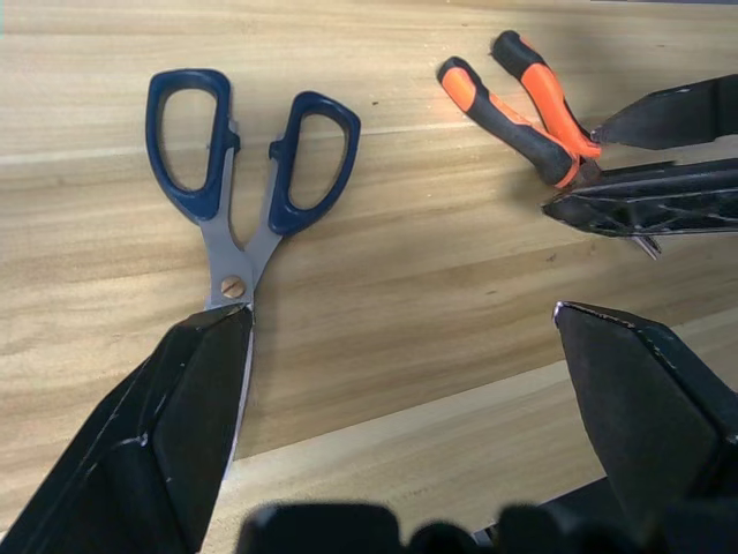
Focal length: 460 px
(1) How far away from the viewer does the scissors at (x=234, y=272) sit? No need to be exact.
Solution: 19 centimetres.
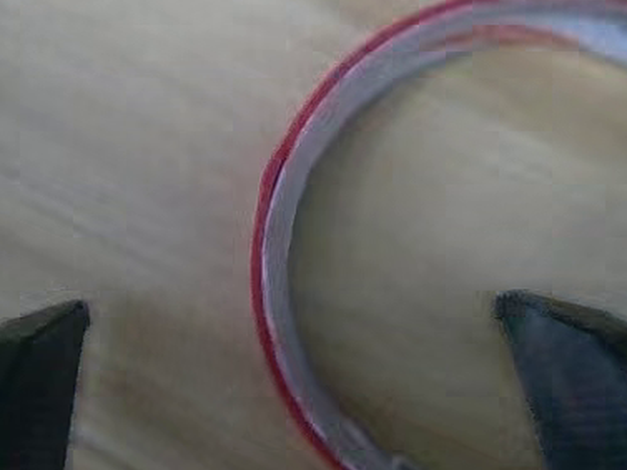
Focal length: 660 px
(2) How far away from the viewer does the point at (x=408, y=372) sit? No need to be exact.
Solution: 11 centimetres.
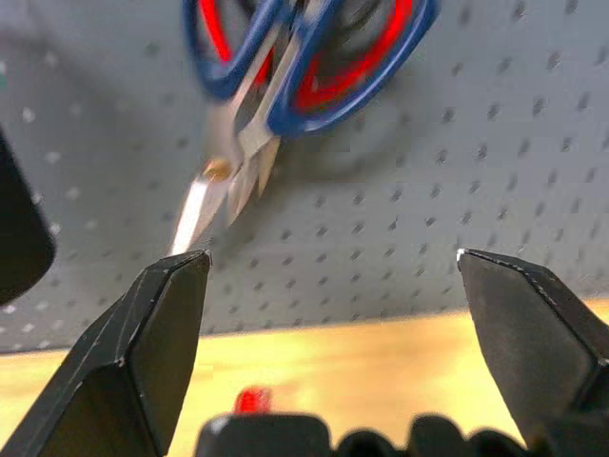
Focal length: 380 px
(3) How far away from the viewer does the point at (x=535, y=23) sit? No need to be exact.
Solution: 17 centimetres.
